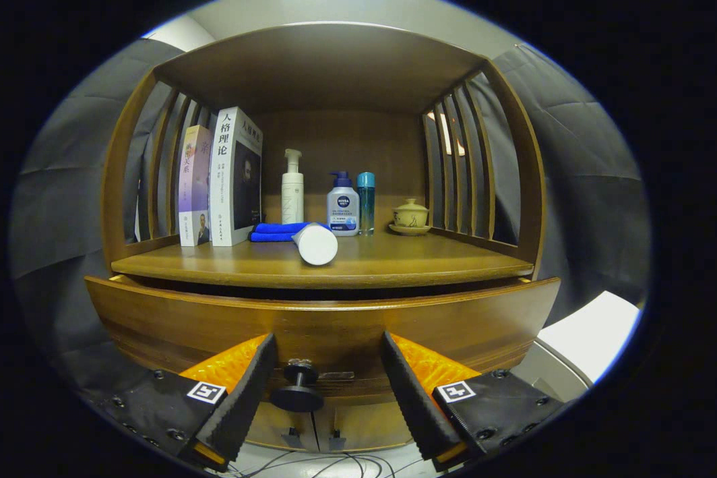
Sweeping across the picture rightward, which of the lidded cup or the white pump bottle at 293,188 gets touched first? the white pump bottle
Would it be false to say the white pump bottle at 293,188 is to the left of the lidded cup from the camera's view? no
